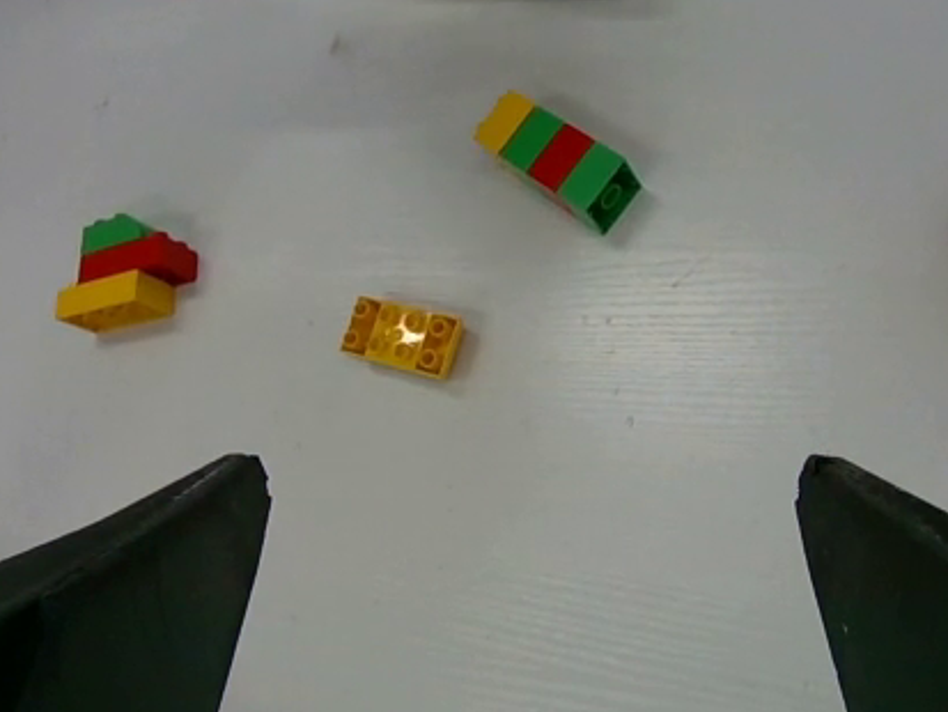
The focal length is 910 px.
[request] Tool tip moves 120 mm along its heading. Still short of the yellow brick at (129,299) afterwards? (Y/N)
[reply] Y
[request] Need to know: does aligning with the yellow brick at (129,299) require a leftward move of the jaws? (Y/N)
[reply] Y
